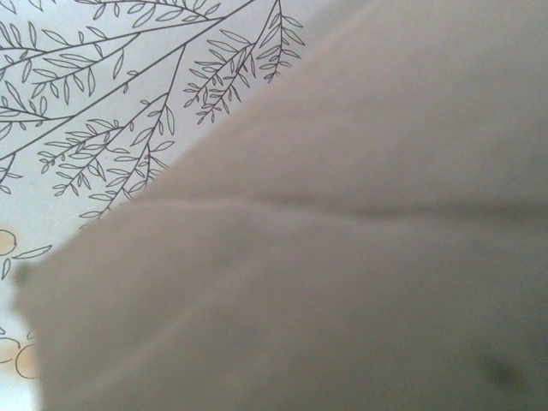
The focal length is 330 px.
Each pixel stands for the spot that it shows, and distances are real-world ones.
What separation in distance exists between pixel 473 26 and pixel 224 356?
0.143 meters

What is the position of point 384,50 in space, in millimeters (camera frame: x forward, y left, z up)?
(122, -40, 57)

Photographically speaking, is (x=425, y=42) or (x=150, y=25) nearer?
(x=150, y=25)

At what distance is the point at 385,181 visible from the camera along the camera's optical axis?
0.129m

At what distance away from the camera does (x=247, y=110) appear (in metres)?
0.114

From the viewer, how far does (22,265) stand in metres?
0.107

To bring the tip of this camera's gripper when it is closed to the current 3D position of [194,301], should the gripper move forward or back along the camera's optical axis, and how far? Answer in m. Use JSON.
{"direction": "forward", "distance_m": 0.029}

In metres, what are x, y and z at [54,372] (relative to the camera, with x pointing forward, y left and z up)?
(0.114, 0.077, -0.058)

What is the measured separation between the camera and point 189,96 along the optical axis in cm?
10.9

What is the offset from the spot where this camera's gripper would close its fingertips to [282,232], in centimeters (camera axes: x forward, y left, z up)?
(3.1, 0.0, 2.4)

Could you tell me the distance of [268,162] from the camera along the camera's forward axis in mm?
120

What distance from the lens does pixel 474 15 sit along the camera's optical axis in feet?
0.412

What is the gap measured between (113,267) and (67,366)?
0.125 feet

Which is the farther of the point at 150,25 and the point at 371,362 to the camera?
the point at 150,25

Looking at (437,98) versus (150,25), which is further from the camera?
(437,98)

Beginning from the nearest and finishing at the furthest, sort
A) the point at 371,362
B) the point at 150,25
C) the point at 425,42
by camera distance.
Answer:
1. the point at 371,362
2. the point at 150,25
3. the point at 425,42

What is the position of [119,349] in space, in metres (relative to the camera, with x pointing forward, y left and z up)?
(0.117, 0.056, -0.051)

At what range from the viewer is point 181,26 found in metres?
0.105

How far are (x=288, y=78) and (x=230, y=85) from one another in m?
0.020

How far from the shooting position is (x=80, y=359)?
0.377 feet

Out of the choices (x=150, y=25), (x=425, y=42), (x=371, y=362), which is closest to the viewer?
(x=371, y=362)

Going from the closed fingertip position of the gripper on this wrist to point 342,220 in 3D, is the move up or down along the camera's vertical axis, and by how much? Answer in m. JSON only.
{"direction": "up", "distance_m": 0.029}

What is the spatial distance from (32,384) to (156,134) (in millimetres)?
96

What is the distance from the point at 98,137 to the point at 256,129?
5.1cm

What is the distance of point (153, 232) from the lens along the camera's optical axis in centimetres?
11.6

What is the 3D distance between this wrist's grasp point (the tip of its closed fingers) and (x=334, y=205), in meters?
0.052

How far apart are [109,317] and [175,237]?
3.6 centimetres
